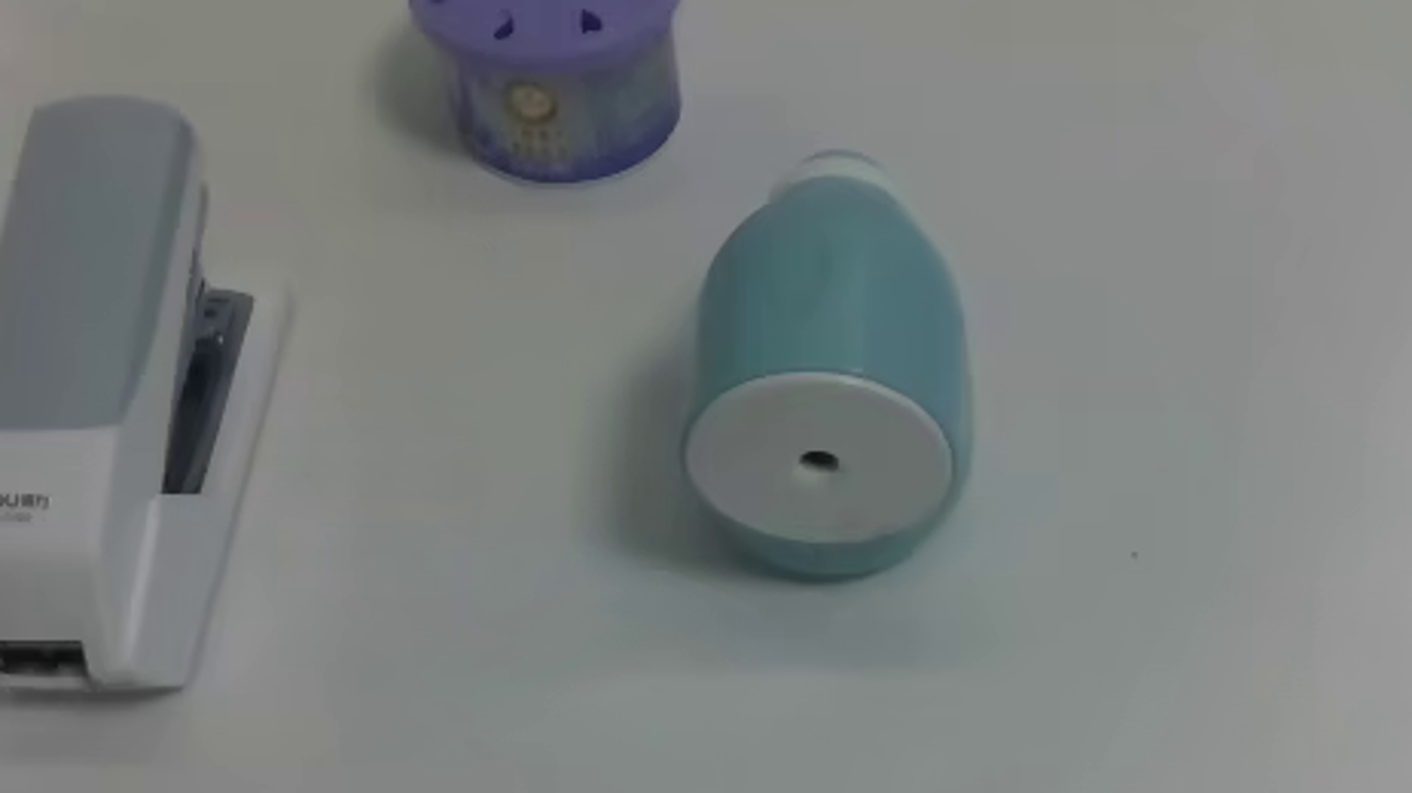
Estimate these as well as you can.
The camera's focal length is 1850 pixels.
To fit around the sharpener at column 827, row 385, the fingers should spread 62 mm.
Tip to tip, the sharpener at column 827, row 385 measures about 101 mm.
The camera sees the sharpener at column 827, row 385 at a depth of 389 mm.
